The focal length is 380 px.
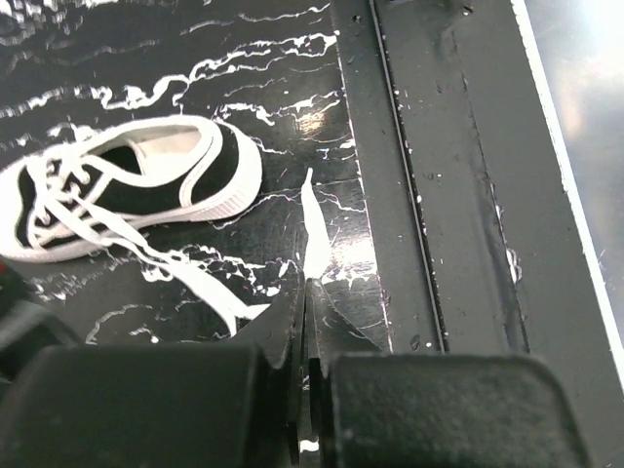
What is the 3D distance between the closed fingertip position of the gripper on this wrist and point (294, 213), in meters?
0.186

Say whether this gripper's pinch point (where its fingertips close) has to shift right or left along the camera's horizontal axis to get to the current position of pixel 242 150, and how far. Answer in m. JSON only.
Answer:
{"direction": "left", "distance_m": 0.053}

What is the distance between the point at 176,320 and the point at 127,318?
0.149 feet

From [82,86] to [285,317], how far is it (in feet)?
1.282

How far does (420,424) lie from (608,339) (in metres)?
0.340

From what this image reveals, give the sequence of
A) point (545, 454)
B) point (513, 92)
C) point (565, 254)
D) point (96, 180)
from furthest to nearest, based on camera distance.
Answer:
point (513, 92), point (565, 254), point (96, 180), point (545, 454)

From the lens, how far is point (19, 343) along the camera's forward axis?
0.440ft

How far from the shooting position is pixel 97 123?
363mm

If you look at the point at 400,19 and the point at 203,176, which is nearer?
the point at 203,176

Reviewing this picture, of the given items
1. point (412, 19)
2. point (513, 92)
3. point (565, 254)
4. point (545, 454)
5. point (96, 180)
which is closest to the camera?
point (545, 454)

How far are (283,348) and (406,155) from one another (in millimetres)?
284

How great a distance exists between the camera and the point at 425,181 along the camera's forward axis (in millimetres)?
322

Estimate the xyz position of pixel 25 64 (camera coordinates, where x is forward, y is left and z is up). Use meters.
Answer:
(0.382, 0.292, 0.176)

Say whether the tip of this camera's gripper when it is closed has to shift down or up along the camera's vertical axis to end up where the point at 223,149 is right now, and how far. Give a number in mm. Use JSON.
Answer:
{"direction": "up", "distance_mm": 83}

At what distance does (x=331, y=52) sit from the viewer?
1.158ft

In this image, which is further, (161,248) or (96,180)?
(161,248)

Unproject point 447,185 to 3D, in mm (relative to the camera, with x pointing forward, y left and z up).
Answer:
(319, -112, 44)

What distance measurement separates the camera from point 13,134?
0.370m

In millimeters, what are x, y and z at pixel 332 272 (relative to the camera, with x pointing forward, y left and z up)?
(319, -16, -29)

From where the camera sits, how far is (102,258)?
0.340 m

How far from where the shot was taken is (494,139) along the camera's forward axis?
320 millimetres

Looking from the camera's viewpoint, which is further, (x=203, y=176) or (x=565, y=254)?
(x=565, y=254)

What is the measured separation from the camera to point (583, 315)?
29.0 cm

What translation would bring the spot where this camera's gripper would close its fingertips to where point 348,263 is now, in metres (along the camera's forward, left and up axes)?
(0.170, -0.031, -0.003)

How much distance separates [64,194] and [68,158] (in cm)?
3.2

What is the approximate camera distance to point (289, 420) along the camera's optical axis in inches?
2.41
